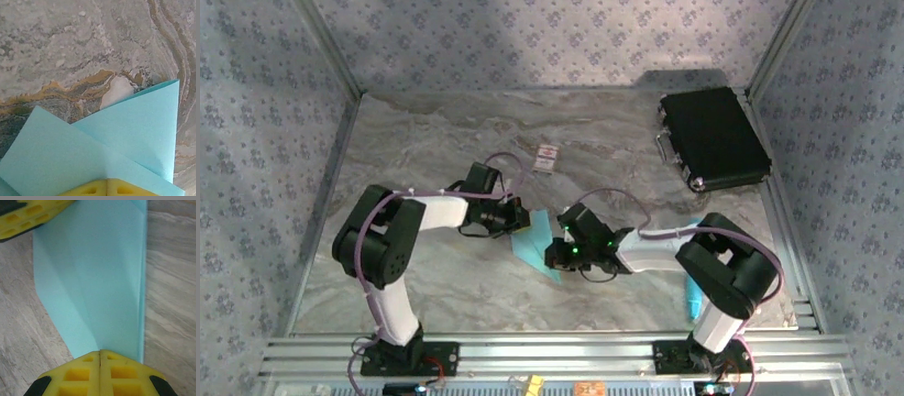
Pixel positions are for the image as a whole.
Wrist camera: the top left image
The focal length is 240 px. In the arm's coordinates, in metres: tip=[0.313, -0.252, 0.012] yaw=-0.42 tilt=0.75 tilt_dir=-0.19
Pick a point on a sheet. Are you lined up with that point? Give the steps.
Sheet: at (86, 151)
Going straight down, the gripper lands at: (102, 190)
Offset right in the picture ≈ -0.010 m
Offset up in the picture ≈ 0.023 m
Picture right, in the arm's axes = (cos(yaw), sin(yaw)) = (cos(-0.42), sin(-0.42)) = (0.913, -0.408)
Picture up, in the arm's axes = (-sin(yaw), cos(yaw)) = (0.408, 0.913)
Move = offset right × picture right + offset up × picture up = -0.010 × (0.913, -0.408) + 0.023 × (0.408, 0.913) = (0.000, 0.025) m
Goal = tip + move = (0.313, -0.252) + (0.000, 0.025) = (0.313, -0.227) m
Distance to move = √(0.000² + 0.025²) = 0.025 m
Lined up (within 0.02 m)? 0.025 ≥ 0.02, so no
